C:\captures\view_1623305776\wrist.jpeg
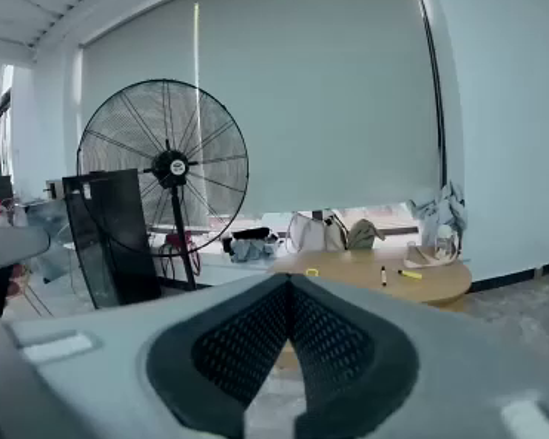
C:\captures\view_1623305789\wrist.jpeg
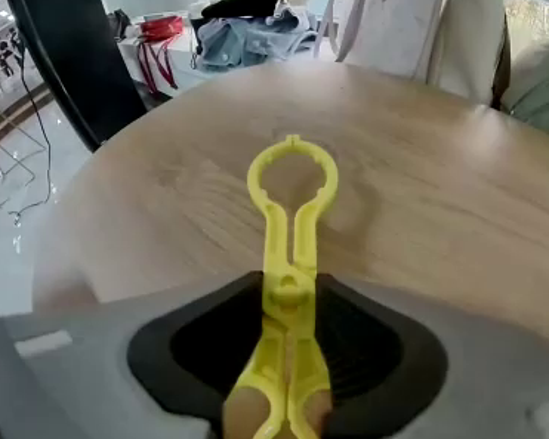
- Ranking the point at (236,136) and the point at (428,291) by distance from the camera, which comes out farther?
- The farther one is the point at (236,136).
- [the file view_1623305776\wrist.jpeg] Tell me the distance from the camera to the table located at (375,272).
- Around 1.04 m.
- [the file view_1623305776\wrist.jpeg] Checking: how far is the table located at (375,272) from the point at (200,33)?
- My estimate is 2.04 m.
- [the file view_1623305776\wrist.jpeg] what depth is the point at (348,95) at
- 1.27 m from the camera.
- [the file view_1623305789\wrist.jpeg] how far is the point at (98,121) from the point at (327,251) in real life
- About 1.36 m.
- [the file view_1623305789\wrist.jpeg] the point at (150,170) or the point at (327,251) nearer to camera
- The point at (327,251) is in front.
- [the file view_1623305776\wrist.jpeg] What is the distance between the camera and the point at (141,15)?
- The depth is 1.37 m.
